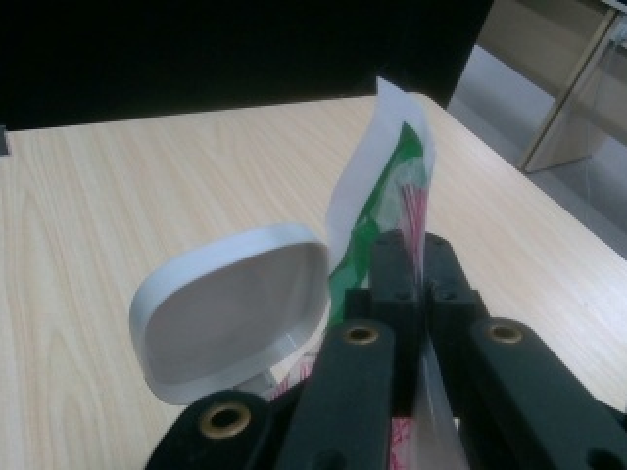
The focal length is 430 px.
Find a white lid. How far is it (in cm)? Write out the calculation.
Location: (230, 306)
Endpoints: (136, 347), (326, 274)
Apparent size = sqrt((326 - 136)**2 + (347 - 274)**2) = 204 px
Physical size ~ 7.1 cm
Depth = focal length * physical size / apparent size = 430 * 7.1 / 204 = 15.0 cm
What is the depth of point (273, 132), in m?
0.50
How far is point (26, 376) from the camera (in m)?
0.26
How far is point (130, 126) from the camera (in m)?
0.44
